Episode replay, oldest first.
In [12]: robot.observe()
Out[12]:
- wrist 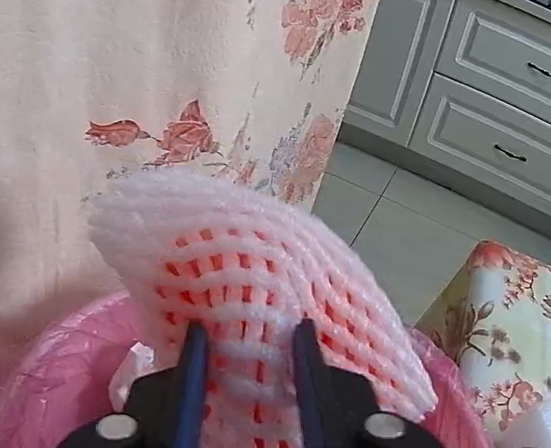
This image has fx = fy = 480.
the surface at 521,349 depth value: 37 cm.
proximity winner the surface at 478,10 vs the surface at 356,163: The surface at 478,10.
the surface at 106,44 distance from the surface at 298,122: 31 cm.
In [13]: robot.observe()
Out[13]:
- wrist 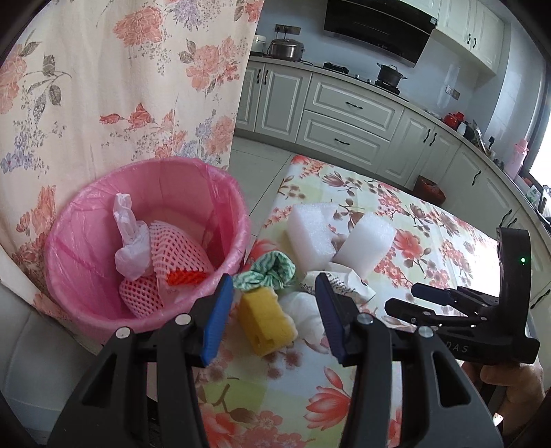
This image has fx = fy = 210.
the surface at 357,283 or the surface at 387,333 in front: The surface at 387,333.
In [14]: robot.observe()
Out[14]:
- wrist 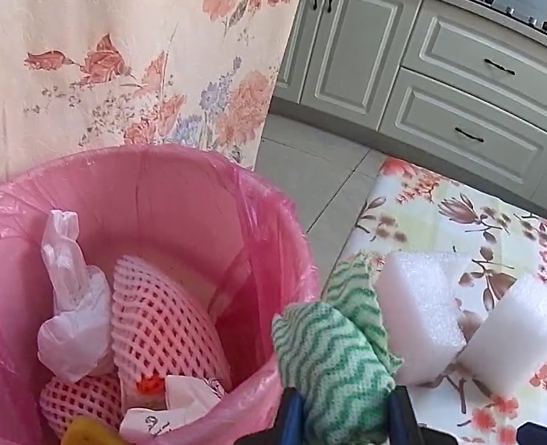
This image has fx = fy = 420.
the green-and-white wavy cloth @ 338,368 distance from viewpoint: 12 cm.
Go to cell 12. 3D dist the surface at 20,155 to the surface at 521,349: 40 cm.
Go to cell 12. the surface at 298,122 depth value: 50 cm.
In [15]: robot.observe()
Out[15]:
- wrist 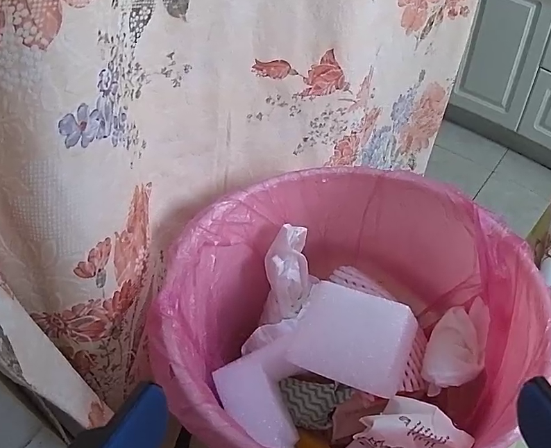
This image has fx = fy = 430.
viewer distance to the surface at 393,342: 26 cm.
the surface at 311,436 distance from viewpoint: 30 cm.
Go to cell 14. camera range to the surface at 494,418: 24 cm.
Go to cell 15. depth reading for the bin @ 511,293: 25 cm.
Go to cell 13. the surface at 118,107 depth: 21 cm.
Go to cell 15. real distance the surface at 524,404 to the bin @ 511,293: 19 cm.
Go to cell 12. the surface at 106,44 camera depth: 21 cm.
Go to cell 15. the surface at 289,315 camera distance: 34 cm.
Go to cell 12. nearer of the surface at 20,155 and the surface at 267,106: The surface at 20,155.
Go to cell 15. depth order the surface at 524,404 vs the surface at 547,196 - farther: The surface at 547,196.
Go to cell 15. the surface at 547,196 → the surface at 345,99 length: 146 cm.
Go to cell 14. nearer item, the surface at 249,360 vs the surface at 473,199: The surface at 249,360.
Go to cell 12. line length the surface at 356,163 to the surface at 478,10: 74 cm.
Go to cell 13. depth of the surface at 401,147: 139 cm.
